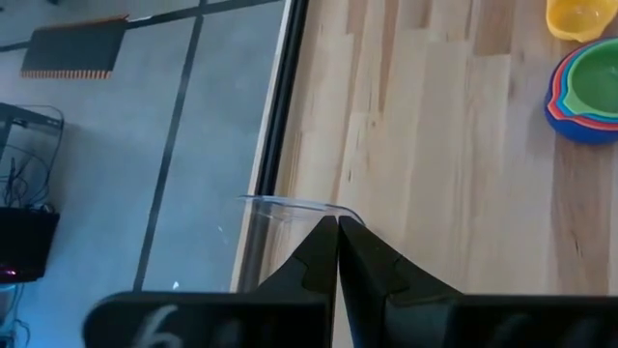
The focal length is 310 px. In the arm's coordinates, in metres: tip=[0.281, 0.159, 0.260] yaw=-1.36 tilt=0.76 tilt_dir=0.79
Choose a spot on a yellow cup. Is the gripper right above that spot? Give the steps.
Yellow cup: at (580, 18)
Where the gripper would land: (436, 251)
Gap right in the image: about 0.161 m
Gap up in the image: about 0.225 m
Image right, in the arm's axes = (cos(yaw), sin(yaw)) = (cos(-1.36), sin(-1.36)) = (0.209, -0.978)
Image up, in the arm's axes = (-sin(yaw), cos(yaw)) = (0.978, 0.209)
Move = gap right * image right + gap up * image up = 0.161 * (0.209, -0.978) + 0.225 * (0.978, 0.209) = (0.254, -0.110) m
New position = tip + move = (0.281, 0.159) + (0.254, -0.110) = (0.535, 0.049) m
Distance to move = sqrt(0.254^2 + (-0.110)^2) = 0.277 m
Lined up (within 0.02 m)? 0.277 >= 0.02, so no
